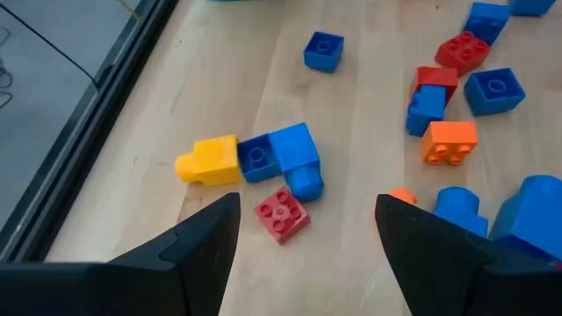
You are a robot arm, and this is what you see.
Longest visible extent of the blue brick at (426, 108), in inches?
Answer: around 1.6 in
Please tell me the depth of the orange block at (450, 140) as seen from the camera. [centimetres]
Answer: around 21.3 cm
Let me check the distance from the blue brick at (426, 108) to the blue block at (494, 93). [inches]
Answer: around 2.6 in
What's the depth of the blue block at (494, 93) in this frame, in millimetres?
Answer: around 237 mm
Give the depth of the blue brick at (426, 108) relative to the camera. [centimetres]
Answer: around 22.8 cm
